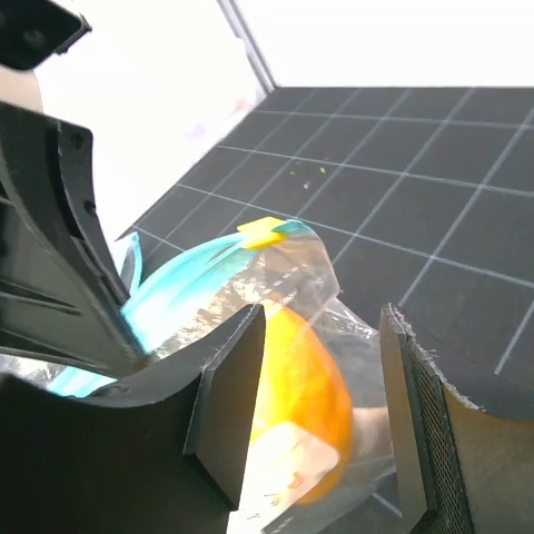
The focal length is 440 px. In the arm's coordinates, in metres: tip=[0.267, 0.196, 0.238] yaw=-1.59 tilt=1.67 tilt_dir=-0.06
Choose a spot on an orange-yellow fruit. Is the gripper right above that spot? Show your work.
Orange-yellow fruit: pixel (303, 392)
Where the gripper would land: (449, 511)
Error right in the picture ≈ -0.022 m
Error up in the picture ≈ -0.006 m, ignoring height (the point only appears above the landing spot because of the viewpoint)
Picture right, in the arm's axes = (cos(yaw), sin(yaw)) = (cos(-1.59), sin(-1.59)) = (-0.019, -1.000)
Picture up, in the arm's axes = (-sin(yaw), cos(yaw)) = (1.000, -0.019)
Move = error right · picture right + error up · picture up = -0.022 · (-0.019, -1.000) + (-0.006) · (1.000, -0.019) = (-0.006, 0.022) m
Goal = tip + move = (0.267, 0.196) + (-0.006, 0.022) = (0.261, 0.218) m
Distance to move = √((-0.006)² + 0.022²) = 0.023 m
Lined up (within 0.02 m)? 0.023 ≥ 0.02, so no
